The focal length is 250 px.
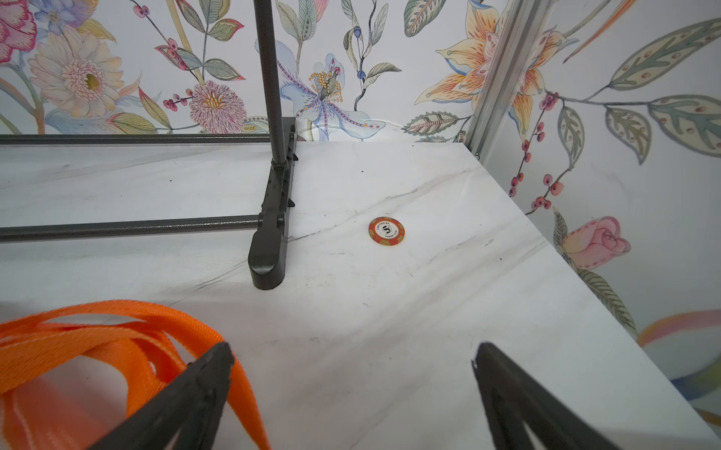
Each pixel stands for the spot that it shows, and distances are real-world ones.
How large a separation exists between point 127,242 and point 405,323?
271 mm

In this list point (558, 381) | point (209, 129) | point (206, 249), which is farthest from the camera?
point (209, 129)

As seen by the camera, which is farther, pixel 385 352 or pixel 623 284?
pixel 623 284

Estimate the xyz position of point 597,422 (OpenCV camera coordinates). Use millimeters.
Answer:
(158, 125, 162)

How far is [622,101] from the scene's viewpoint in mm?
260

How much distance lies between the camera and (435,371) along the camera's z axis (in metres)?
0.179

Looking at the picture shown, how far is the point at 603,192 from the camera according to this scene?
0.278 meters

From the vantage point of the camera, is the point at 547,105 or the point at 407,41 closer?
the point at 547,105

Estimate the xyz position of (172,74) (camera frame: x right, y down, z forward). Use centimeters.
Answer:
(-28.0, -20.5, 39.2)

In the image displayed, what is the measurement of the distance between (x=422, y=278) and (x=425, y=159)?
0.723 ft

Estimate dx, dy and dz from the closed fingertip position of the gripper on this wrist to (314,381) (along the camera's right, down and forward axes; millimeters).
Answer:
(-26, 54, 75)

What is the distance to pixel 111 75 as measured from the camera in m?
0.383

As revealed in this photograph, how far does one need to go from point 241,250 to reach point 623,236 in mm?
390

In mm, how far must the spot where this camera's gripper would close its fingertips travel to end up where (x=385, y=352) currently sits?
104

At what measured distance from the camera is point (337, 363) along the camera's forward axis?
7.04 inches

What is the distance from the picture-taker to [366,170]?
368mm

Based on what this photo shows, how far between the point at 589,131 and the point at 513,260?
6.96 inches

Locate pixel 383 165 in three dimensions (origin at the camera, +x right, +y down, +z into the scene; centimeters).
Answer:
(4.7, -7.2, 38.3)

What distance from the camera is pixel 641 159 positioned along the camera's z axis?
0.805 ft

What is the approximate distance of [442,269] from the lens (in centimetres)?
24.5

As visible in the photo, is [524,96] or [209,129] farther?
[209,129]

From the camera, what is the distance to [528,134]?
14.86 inches

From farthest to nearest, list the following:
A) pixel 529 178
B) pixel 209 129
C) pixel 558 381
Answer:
pixel 209 129 → pixel 529 178 → pixel 558 381

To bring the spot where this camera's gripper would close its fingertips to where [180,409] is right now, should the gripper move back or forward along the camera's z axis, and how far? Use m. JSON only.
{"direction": "back", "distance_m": 0.026}

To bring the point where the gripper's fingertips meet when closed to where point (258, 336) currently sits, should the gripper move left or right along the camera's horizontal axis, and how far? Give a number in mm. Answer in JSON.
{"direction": "left", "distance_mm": 71}

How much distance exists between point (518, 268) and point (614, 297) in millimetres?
120

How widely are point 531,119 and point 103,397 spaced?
0.531 meters
